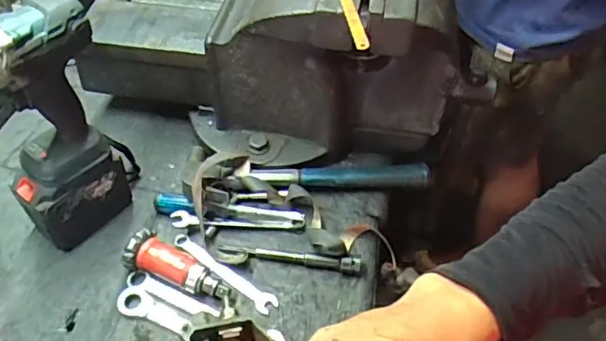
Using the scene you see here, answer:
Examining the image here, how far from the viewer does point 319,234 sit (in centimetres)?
65.6

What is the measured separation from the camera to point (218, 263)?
66.9 cm

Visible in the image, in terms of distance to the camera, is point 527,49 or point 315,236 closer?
point 315,236

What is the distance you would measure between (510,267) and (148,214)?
52.3 cm

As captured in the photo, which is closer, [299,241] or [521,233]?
[521,233]

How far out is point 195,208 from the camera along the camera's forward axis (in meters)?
0.690

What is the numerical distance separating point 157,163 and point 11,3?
0.565 m

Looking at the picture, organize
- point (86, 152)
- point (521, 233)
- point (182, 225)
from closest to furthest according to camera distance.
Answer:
point (521, 233) < point (86, 152) < point (182, 225)

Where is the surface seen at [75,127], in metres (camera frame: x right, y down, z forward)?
(-0.266, -0.050, 0.623)

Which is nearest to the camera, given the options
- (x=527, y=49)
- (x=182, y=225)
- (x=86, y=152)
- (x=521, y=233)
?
(x=521, y=233)

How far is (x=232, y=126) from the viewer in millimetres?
776

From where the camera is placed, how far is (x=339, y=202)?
2.441ft

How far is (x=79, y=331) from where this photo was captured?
61.5cm

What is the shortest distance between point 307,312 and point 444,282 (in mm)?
344

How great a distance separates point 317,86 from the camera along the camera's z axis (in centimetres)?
68.6

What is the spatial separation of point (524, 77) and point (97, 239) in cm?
81.3

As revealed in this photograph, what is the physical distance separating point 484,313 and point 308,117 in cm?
46.4

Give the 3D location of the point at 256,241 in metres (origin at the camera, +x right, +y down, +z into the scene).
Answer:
(-0.060, 0.091, 0.698)

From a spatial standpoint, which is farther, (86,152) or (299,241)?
(299,241)

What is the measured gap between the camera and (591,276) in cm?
34.9

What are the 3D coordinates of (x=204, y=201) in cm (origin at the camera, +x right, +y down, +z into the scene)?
(-12.5, 3.9, 68.0)

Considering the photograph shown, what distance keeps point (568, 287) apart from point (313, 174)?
0.421 metres

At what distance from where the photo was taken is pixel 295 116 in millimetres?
739
